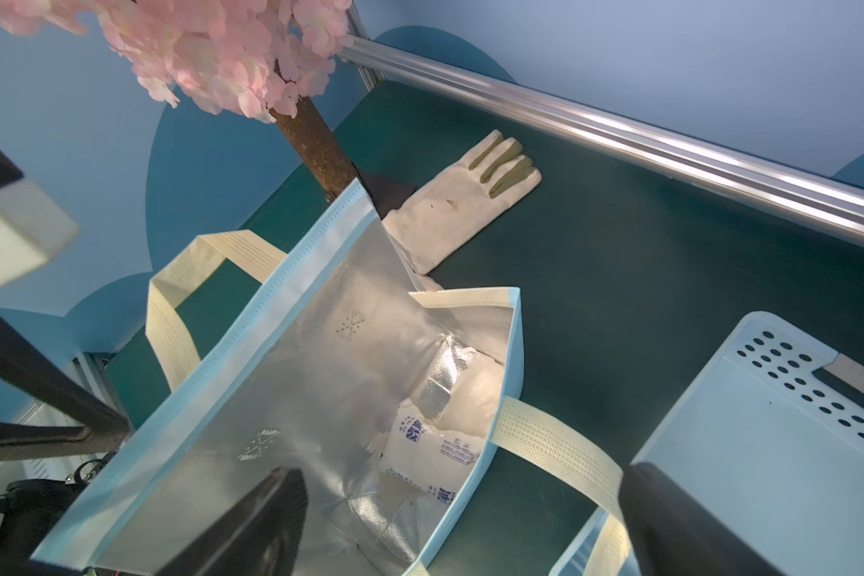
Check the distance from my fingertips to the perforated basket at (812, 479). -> About 0.412 meters.
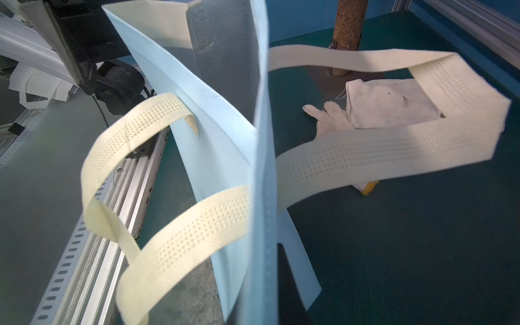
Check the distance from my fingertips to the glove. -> About 0.343 meters.
